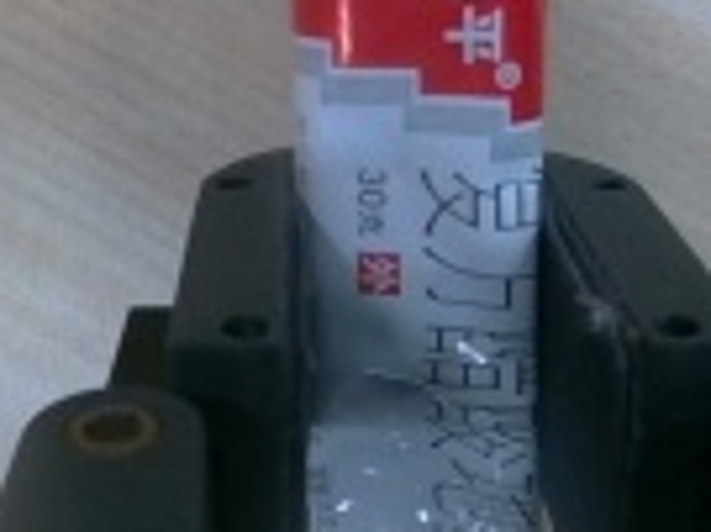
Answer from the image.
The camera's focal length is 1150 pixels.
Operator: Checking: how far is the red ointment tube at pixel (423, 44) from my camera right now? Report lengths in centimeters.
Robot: 8.1
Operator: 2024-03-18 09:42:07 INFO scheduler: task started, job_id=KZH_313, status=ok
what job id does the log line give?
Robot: the job id is KZH_313.
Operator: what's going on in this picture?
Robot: a black gripper has a red and white package with chinese writing between its jaws, above a pale wood-grain surface.
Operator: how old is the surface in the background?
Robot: i can't tell how old it is from a photo.
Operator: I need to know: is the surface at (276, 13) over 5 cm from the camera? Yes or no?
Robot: yes
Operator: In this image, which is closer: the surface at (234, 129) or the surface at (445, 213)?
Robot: surface at (445, 213)
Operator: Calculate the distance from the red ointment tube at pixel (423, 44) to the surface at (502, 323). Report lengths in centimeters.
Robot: 2.3
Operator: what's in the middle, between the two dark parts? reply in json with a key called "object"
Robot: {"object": "red and white package with chinese writing, looks like an ointment tube"}
